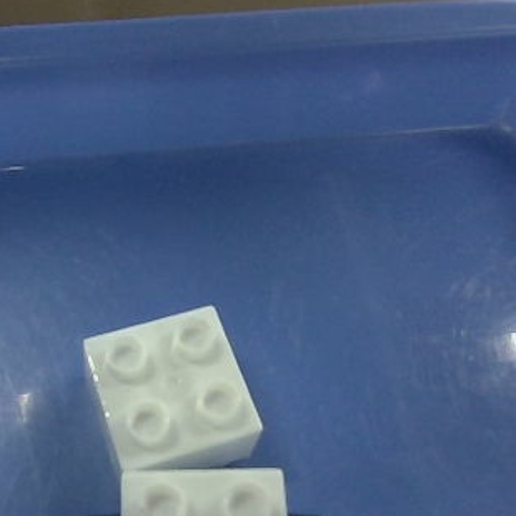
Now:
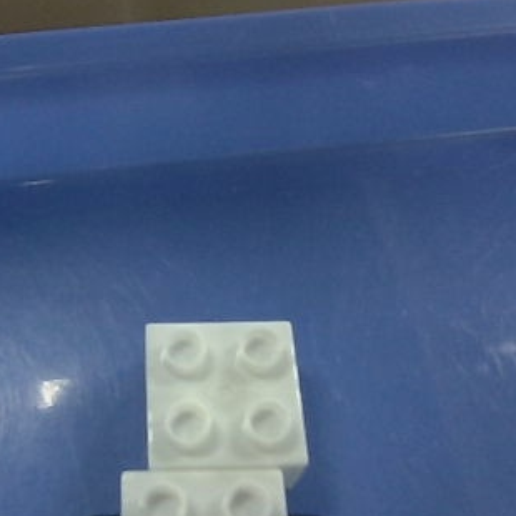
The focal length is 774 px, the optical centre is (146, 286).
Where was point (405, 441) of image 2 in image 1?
[331, 414]
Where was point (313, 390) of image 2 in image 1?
[249, 366]
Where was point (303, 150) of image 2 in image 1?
[249, 145]
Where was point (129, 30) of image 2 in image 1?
[84, 28]
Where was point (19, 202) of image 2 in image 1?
out of view
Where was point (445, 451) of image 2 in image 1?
[368, 423]
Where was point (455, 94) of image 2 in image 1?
[390, 94]
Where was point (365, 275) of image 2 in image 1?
[301, 261]
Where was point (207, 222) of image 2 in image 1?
[156, 209]
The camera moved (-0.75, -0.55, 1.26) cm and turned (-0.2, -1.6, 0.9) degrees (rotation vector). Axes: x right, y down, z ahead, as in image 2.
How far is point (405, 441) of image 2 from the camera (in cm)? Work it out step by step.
Same point in image 1: (331, 414)
Lens distortion: small
With the camera's turn undone = (331, 414) rotated by (0.2, 1.6, -0.9) degrees = (356, 409)
Disparity in x = 356 - 405 = -49 px
Pixels from centre = 356 - 146 = 210 px
Depth = (focal length * move right - pixels from centre * move ahead) / disparity = (774 * (-0.75) - 210 * 1.26) / (-49) = (-580.5 - 264.6) / (-49) = -845.1 / (-49) = 17.2 cm
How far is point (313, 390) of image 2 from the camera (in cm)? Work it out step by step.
Same point in image 1: (249, 366)
Lens distortion: small
With the camera's turn undone = (249, 366) rotated by (0.2, 1.6, -0.9) degrees = (272, 362)
Disparity in x = 272 - 313 = -41 px
Pixels from centre = 272 - 146 = 126 px
Depth = (focal length * move right - pixels from centre * move ahead) / disparity = (774 * (-0.75) - 126 * 1.26) / (-41) = (-580.5 - 158.76) / (-41) = -739.26 / (-41) = 18.0 cm
